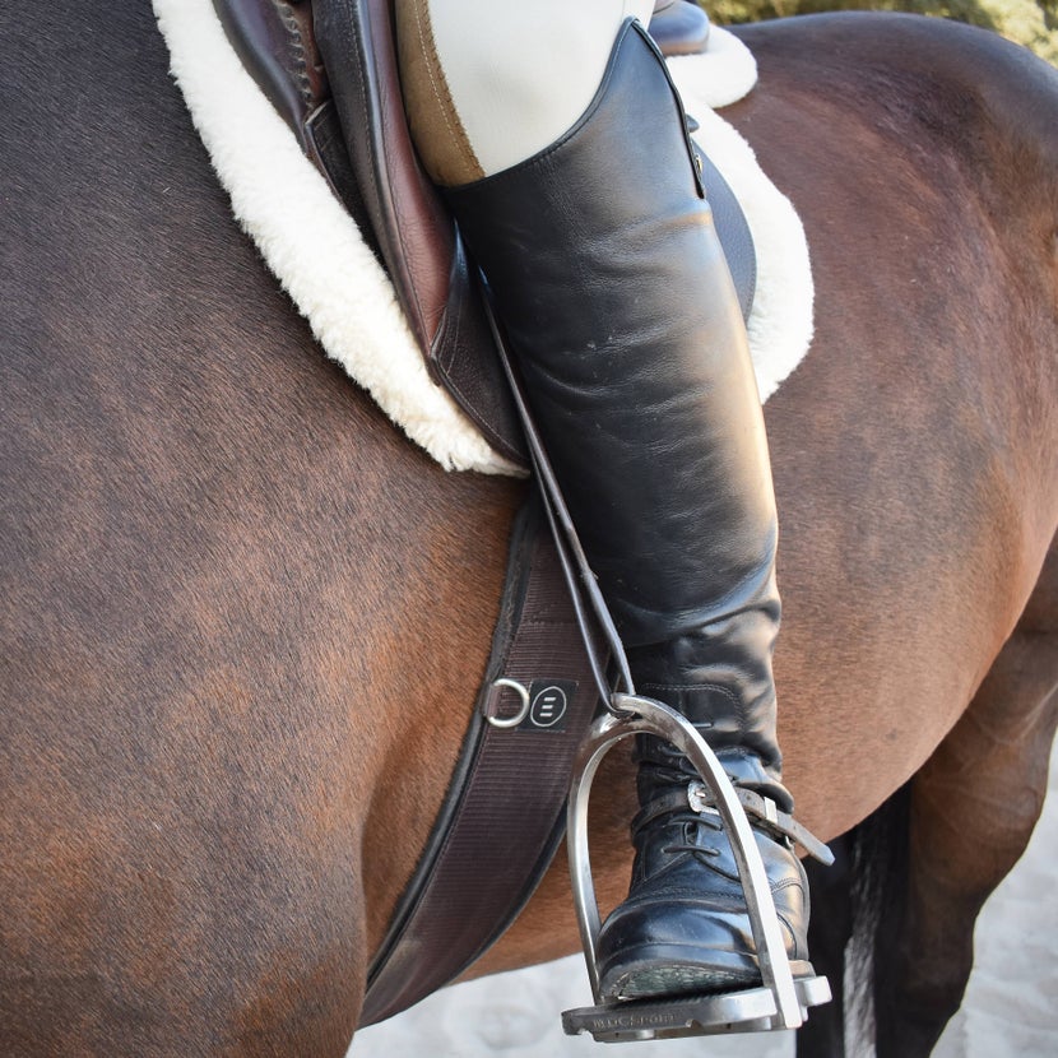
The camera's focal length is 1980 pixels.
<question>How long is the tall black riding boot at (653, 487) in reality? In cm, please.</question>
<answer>~45.2 centimeters</answer>
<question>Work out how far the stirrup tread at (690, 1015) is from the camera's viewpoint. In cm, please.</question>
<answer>~90.0 centimeters</answer>
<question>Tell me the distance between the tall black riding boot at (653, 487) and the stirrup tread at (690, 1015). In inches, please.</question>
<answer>~9.6 inches</answer>
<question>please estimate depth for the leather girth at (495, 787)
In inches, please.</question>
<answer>~38.1 inches</answer>
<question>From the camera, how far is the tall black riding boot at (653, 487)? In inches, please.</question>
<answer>~37.0 inches</answer>
